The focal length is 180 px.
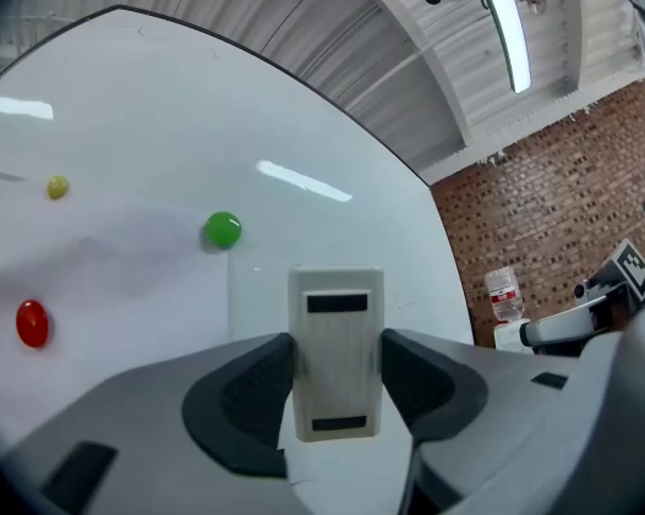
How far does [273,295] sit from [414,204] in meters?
0.564

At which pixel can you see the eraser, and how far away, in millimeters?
[337, 354], 96 millimeters

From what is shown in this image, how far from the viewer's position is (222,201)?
7.41 inches

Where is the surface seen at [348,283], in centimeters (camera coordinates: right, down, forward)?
(1.4, 1.4, 10.0)

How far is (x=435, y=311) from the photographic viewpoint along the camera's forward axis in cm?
42.7

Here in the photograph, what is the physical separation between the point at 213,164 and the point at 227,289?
0.147m

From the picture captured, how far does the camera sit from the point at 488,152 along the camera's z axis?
1.464 metres

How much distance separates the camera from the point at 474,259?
1.635 m

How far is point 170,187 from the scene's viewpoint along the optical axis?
0.155 meters

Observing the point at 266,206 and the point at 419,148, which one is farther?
the point at 419,148

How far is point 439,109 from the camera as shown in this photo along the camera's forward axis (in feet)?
4.601

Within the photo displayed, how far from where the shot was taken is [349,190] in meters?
0.345

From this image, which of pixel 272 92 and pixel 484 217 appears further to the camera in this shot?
pixel 484 217

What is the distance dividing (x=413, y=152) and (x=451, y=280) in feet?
7.356

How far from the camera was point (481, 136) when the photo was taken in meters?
1.507

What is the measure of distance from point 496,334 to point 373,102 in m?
2.438

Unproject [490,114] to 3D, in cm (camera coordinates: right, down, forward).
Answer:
(203.2, -170.8, 132.4)

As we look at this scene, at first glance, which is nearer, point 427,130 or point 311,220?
point 311,220
